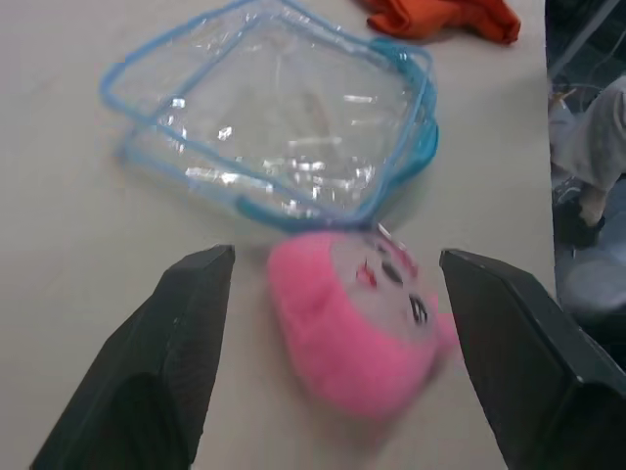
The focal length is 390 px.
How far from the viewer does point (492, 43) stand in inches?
17.10

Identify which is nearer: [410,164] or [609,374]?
[609,374]

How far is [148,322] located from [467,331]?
0.069 meters

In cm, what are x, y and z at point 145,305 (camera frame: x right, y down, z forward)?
(-3.0, 1.2, 6.8)

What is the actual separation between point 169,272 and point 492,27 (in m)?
0.509

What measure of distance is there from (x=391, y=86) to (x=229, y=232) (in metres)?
0.217

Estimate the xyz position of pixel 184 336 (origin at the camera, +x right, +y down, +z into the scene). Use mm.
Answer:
(-22, 17, 65)

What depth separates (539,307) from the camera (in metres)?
0.067

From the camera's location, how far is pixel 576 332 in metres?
0.062

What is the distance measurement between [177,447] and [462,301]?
0.068 metres

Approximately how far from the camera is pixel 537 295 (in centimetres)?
7.0

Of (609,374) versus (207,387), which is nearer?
(609,374)

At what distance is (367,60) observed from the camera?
364mm

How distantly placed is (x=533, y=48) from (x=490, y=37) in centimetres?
5.3

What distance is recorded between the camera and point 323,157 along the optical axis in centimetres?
27.0

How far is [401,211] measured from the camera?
25.4cm

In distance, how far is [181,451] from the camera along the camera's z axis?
0.217ft

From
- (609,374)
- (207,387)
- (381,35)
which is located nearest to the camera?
(609,374)

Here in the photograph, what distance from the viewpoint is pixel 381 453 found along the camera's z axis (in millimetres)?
155

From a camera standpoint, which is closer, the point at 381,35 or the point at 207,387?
the point at 207,387

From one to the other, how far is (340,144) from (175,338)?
241 millimetres

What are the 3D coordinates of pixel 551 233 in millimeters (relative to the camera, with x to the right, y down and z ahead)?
(171, -2, 274)

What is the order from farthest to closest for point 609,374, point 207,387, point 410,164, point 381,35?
point 381,35, point 410,164, point 207,387, point 609,374
